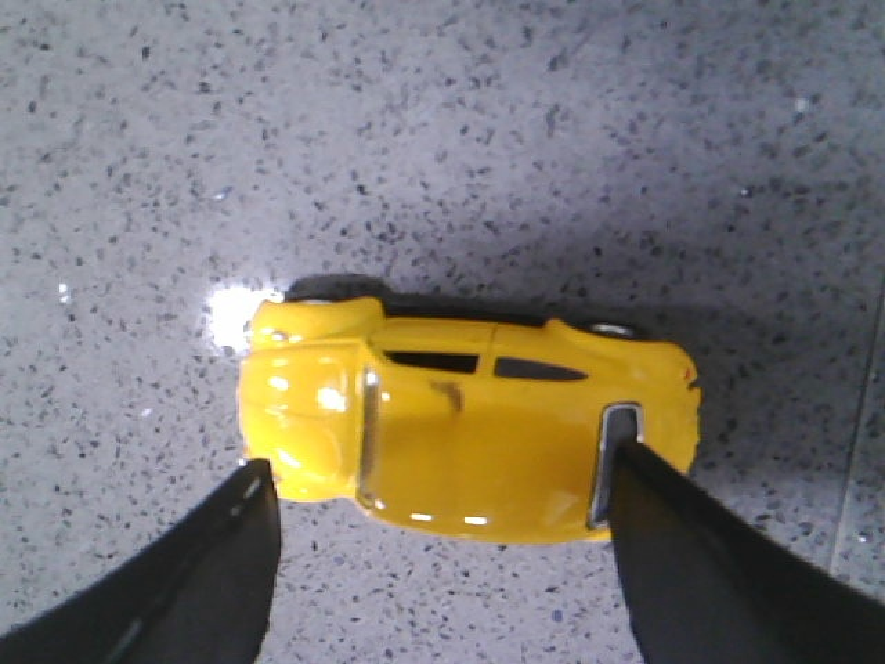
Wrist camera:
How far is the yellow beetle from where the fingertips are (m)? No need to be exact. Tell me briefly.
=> It measures 0.02 meters.
